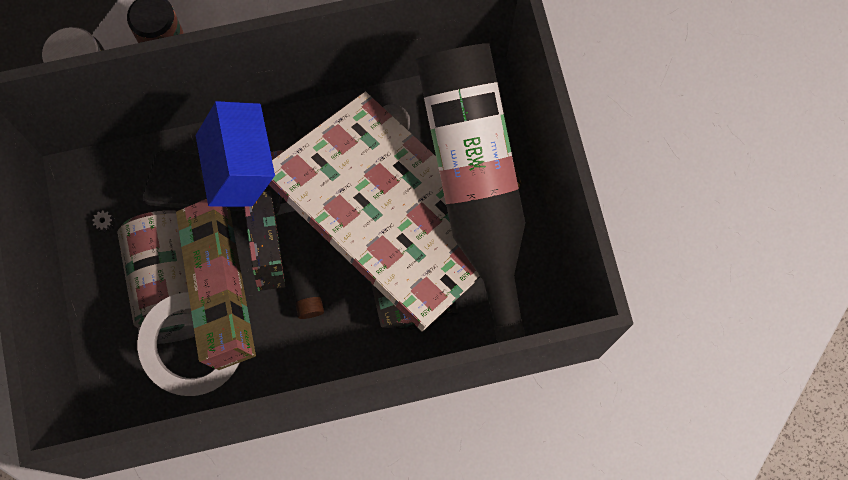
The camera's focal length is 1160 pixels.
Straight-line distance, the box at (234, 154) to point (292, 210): eighteen centimetres.
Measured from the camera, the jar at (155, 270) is one hundred twenty-eight centimetres away.
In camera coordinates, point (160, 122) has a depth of one hundred thirty-eight centimetres.
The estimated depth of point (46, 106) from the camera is one hundred twenty-seven centimetres.
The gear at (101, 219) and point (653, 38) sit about seventy-one centimetres from each other.
